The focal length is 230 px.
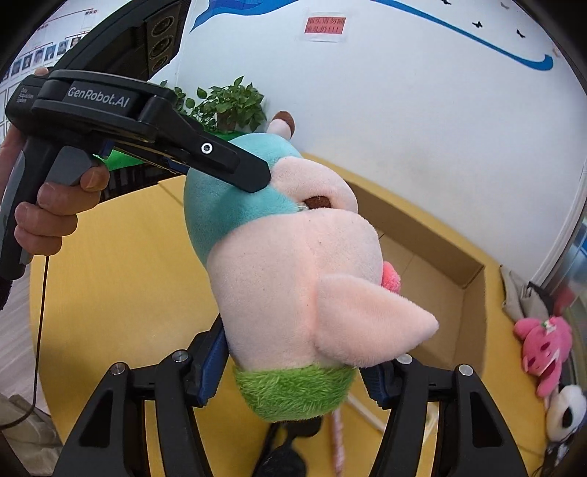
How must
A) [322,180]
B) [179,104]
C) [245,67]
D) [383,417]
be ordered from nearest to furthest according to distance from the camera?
[322,180], [383,417], [245,67], [179,104]

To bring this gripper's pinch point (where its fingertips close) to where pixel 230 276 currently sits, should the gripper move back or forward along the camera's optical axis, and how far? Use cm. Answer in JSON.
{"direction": "back", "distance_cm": 3.5}

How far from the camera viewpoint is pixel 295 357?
0.082 m

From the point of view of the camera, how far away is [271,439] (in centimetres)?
17.0

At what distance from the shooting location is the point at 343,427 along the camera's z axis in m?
0.192

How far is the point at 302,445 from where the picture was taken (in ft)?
0.562

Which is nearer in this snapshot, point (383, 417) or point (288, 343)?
point (288, 343)

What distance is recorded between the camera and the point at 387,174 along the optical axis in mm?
899

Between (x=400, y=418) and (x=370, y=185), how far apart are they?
97.4 centimetres

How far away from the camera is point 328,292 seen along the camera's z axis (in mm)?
79

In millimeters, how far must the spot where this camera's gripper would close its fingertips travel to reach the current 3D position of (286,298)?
49

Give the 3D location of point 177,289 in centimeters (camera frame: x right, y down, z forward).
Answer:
(-16.5, 5.3, 29.7)

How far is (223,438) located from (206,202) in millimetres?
220

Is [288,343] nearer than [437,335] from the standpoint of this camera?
Yes

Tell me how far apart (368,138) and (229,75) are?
43.63 inches

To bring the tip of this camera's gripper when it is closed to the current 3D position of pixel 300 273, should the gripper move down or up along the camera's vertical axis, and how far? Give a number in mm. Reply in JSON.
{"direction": "up", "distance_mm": 29}

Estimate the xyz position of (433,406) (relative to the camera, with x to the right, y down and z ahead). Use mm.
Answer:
(199, 214, 212)

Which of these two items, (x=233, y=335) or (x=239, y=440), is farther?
(x=239, y=440)

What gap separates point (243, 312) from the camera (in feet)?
0.293

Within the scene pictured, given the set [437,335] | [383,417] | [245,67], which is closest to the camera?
[383,417]

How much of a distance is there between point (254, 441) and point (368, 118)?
1.104 metres

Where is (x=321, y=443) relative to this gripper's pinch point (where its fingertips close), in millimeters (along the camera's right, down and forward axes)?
(31, 166, 46)

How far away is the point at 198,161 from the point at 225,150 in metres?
0.013

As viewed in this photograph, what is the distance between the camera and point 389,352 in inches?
2.44

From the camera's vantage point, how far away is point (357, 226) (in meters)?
0.090

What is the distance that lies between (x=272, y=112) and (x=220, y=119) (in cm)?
31.1

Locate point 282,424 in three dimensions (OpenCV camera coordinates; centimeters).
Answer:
(-0.9, 17.7, 18.4)
